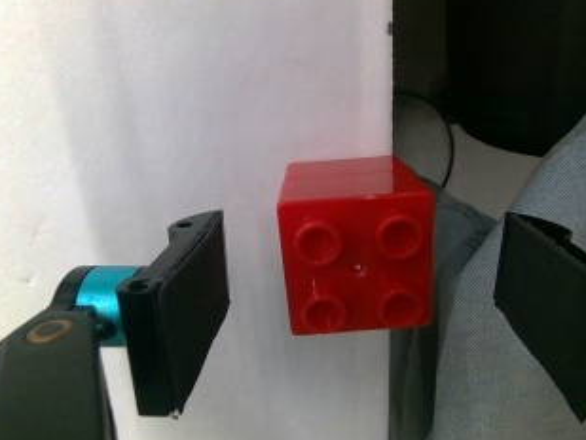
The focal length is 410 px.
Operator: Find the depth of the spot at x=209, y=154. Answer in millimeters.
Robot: Depth: 123 mm.
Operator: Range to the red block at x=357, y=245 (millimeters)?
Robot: I'd say 85 mm.
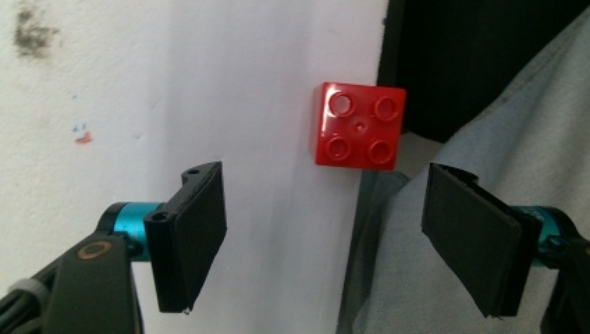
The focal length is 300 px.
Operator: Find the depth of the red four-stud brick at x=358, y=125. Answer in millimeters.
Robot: Depth: 113 mm.
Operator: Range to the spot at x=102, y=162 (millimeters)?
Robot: I'd say 162 mm.
